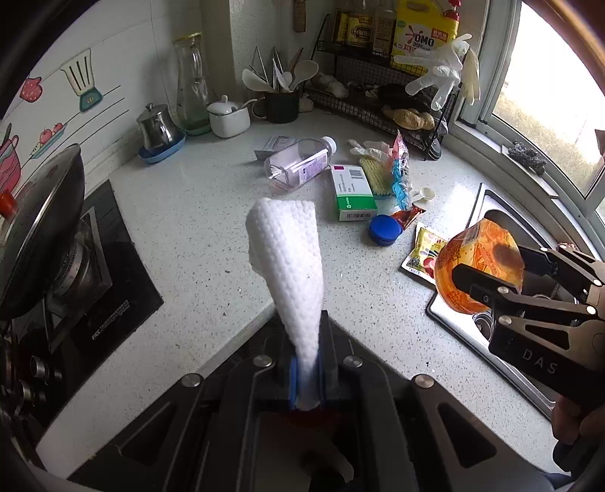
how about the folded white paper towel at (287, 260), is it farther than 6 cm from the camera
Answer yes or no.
Yes
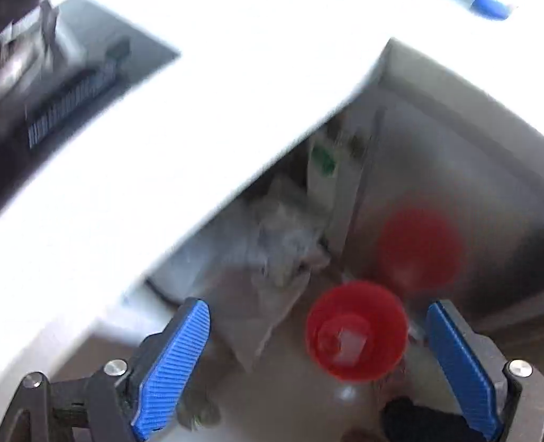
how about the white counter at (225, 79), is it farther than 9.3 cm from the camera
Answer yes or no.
Yes
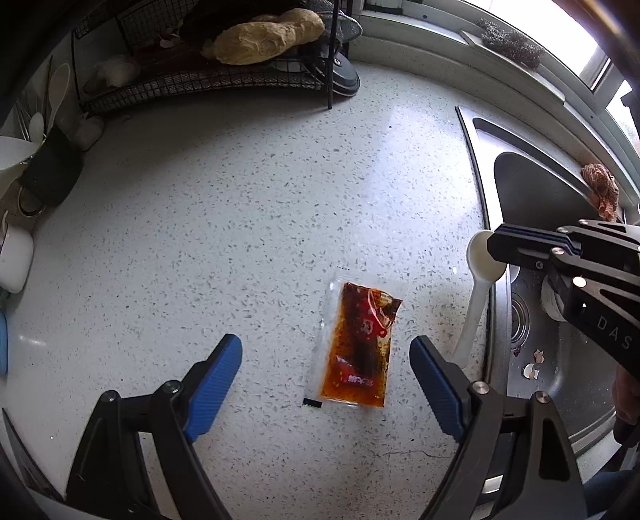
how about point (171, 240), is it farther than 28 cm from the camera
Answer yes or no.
No
